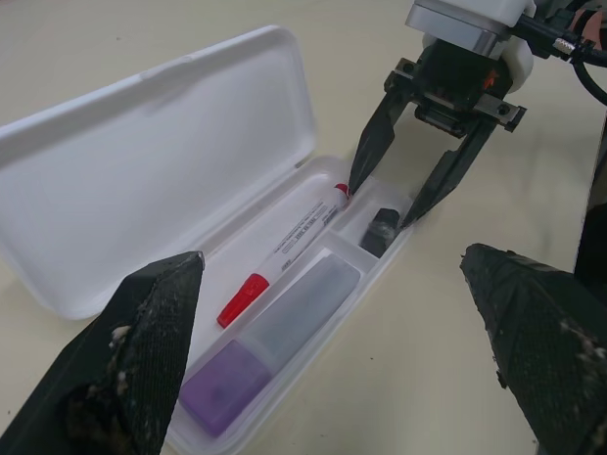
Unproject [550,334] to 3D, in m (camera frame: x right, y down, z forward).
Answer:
(0.043, 0.019, 0.067)

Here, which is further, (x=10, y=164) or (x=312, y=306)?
(x=312, y=306)

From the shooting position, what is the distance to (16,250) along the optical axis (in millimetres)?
159

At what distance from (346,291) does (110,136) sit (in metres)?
0.145

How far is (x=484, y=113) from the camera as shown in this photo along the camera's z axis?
0.210 metres

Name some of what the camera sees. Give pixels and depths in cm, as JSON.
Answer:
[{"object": "purple-capped marker", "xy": [276, 358], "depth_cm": 19.3}, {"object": "red marker", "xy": [294, 249], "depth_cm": 24.1}]

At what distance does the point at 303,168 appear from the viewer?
0.944ft

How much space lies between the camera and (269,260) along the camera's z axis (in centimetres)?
23.2

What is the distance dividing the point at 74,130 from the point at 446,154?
7.66 inches

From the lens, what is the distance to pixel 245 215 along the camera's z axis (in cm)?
25.3

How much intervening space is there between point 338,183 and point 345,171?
1.5cm

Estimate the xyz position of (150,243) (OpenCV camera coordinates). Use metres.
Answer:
(-0.081, 0.008, 0.207)

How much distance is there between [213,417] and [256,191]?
14.4 centimetres

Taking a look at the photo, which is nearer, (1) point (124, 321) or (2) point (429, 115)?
(1) point (124, 321)

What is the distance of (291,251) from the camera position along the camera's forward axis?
239 mm

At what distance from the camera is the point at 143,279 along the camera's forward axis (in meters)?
0.075

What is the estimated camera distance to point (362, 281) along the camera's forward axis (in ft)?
0.746
